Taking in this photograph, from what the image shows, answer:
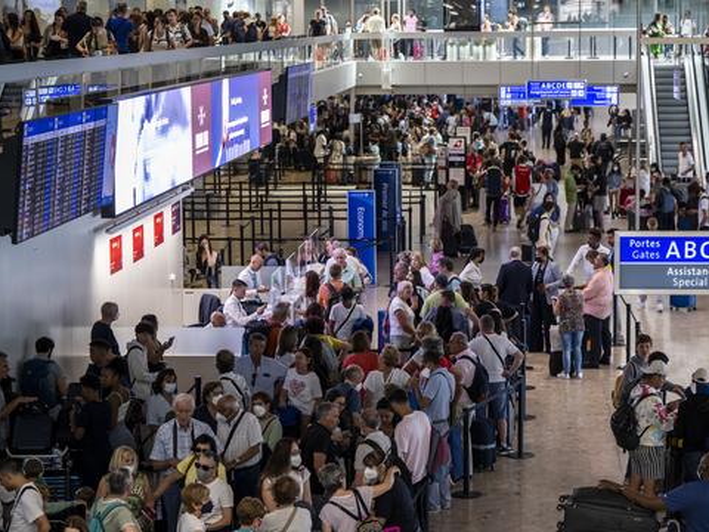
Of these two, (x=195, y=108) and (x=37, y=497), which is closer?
(x=37, y=497)

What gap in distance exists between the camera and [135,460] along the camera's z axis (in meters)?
10.9

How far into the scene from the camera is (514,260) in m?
20.6

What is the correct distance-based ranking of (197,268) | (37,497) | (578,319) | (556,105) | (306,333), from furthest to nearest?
(556,105), (197,268), (578,319), (306,333), (37,497)

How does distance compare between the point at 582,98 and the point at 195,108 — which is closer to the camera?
the point at 195,108

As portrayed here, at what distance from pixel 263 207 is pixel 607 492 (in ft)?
58.4

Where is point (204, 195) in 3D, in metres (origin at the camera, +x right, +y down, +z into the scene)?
(-2.51, -1.17, 29.82)

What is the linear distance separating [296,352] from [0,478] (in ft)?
13.3

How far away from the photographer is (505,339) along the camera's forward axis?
16054mm

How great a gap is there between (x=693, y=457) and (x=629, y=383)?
32.3 inches

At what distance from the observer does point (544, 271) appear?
21100 mm

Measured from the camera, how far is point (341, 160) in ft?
126

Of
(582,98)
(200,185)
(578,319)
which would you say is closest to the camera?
(578,319)

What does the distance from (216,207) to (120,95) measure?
15490 mm

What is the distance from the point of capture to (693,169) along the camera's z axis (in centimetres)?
3434

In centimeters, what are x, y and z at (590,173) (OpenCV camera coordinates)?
(434, -170, 3273)

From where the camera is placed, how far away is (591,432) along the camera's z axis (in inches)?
670

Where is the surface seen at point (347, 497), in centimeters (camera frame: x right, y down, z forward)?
(-4, 141, 1088)

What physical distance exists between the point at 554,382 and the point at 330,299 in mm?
2702

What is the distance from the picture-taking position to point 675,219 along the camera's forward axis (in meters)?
28.9

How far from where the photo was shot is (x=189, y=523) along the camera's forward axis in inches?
390

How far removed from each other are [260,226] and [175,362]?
1390 cm

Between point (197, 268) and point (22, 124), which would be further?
point (197, 268)
